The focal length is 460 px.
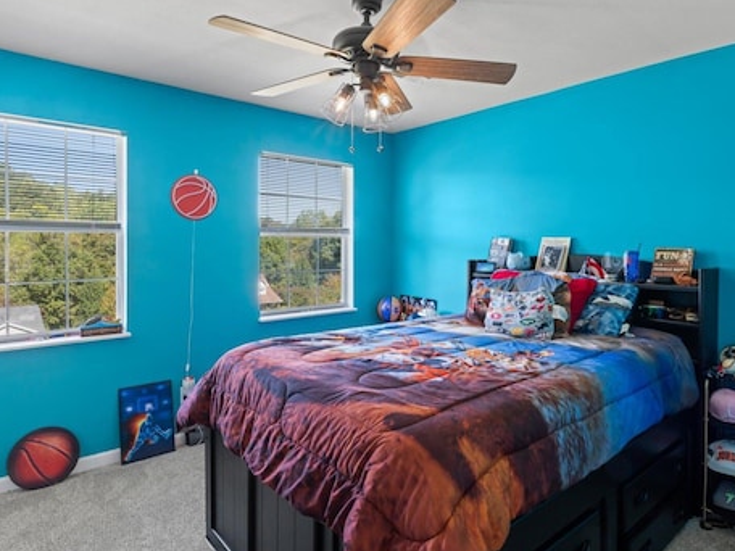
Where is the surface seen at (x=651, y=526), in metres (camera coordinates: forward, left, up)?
(2.12, -1.34, -1.17)

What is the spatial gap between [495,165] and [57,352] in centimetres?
346

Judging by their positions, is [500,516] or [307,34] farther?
[307,34]

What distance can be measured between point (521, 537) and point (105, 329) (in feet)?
9.63

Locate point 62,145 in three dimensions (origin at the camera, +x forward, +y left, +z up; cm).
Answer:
(314, 200, 86)

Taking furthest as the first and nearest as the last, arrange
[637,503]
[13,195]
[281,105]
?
[281,105]
[13,195]
[637,503]

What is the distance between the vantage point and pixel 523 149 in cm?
359

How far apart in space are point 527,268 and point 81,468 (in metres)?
3.39

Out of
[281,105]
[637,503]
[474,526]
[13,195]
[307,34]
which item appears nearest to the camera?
[474,526]

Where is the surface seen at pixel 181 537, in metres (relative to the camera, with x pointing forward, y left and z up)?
(2.44, 0.92, -1.30)

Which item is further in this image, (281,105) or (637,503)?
(281,105)

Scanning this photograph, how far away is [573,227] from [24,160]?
12.2 ft

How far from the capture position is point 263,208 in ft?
13.0

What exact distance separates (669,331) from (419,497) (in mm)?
2222

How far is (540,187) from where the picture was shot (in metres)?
3.48

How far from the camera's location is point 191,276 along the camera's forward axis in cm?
360

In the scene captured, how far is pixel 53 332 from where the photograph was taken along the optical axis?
10.5 feet

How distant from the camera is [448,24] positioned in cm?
232

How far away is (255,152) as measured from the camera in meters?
3.83

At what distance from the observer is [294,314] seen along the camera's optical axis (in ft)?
13.5

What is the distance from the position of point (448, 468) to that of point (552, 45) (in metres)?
2.42

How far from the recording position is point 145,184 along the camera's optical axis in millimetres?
3370
